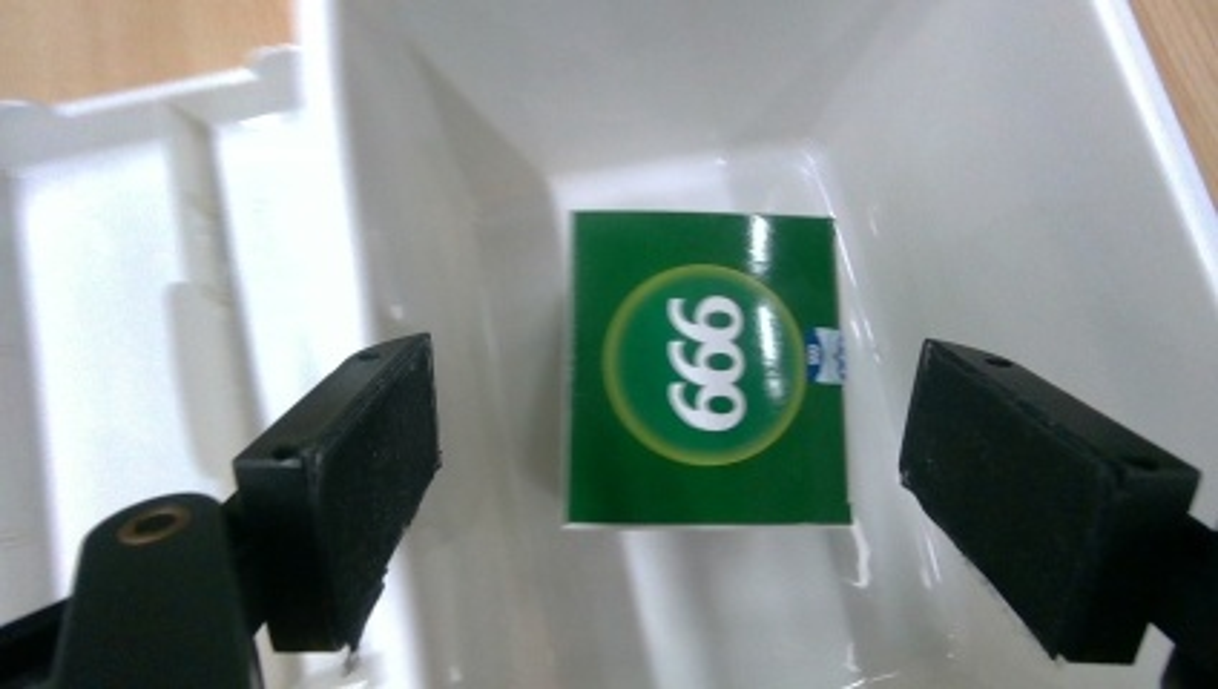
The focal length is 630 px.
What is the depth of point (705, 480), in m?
0.164
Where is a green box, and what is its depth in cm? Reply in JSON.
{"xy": [708, 363], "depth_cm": 17.0}
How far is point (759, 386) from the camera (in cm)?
16.9
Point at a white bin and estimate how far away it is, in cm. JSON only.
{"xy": [958, 122], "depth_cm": 19.3}
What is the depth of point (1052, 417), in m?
0.071
